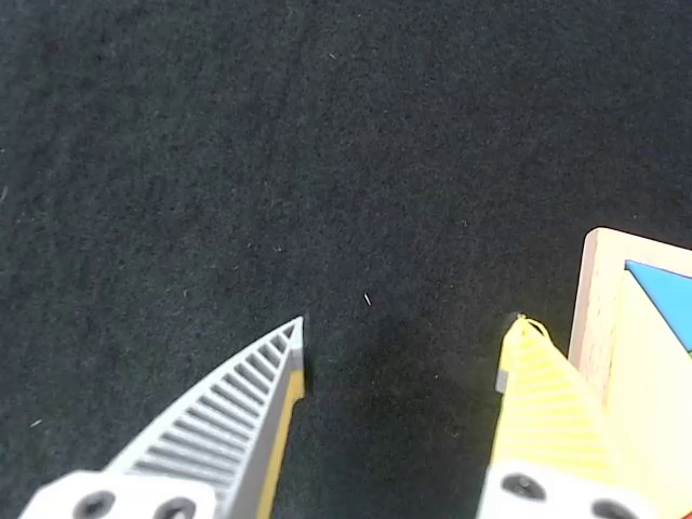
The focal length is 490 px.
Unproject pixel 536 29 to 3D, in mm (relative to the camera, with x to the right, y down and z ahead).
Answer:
(83, -91, 202)

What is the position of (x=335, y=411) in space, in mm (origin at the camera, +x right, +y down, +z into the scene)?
(0, 51, 159)

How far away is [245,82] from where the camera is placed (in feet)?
0.627

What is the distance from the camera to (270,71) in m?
0.193

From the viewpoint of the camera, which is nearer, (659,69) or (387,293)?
(387,293)

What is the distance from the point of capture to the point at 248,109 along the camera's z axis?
18.8 centimetres

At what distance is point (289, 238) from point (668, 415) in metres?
0.135

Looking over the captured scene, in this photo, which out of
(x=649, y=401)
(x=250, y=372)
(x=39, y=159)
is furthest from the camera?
(x=39, y=159)

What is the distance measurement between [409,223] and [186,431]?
0.356 feet

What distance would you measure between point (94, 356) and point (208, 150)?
81mm

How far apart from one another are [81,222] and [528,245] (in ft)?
0.518

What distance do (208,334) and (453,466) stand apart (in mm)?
89

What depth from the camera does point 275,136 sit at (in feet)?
0.607

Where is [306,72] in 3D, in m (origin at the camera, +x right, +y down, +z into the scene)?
(-0.011, -0.071, 0.193)

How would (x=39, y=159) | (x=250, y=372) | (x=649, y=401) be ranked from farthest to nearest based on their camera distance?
1. (x=39, y=159)
2. (x=649, y=401)
3. (x=250, y=372)

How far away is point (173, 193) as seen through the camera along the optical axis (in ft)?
0.582

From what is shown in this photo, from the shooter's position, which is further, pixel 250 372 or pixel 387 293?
pixel 387 293

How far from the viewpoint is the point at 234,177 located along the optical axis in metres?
0.180

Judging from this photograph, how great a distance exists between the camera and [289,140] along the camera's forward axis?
0.606 ft

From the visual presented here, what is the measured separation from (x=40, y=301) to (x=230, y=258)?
0.064 meters

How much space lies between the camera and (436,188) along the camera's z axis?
18.1 centimetres

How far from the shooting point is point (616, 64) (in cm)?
19.8

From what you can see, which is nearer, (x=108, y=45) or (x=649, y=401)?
(x=649, y=401)
